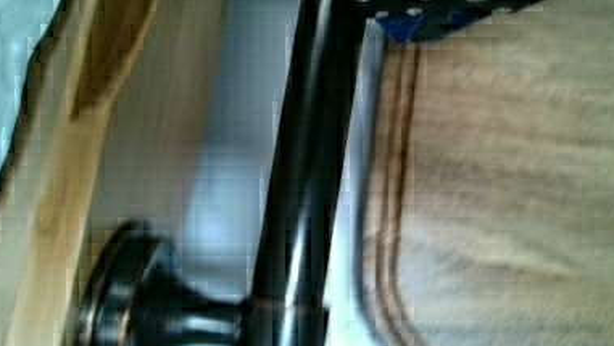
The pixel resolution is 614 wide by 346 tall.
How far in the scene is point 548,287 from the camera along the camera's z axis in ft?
0.691

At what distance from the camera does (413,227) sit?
0.215 m

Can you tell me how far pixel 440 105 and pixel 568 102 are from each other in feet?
0.185

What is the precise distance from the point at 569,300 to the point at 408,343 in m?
0.070

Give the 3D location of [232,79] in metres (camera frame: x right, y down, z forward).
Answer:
(-0.035, -0.044, 0.233)

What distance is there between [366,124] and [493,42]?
0.226 feet

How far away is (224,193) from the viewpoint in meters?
0.229

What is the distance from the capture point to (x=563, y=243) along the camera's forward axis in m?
0.213

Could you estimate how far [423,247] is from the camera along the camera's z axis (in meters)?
0.214

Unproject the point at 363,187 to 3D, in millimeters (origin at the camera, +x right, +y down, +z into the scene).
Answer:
(25, 6, 222)

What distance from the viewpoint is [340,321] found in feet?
0.727

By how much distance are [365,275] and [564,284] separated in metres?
0.084

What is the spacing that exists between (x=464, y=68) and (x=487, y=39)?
17 mm

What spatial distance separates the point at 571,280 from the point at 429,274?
5.9 cm

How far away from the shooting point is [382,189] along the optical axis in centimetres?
21.8

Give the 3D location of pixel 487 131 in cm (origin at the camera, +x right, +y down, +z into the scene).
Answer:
(8.0, -1.9, 21.9)

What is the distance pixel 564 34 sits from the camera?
0.224 meters

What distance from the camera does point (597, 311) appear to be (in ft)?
0.685
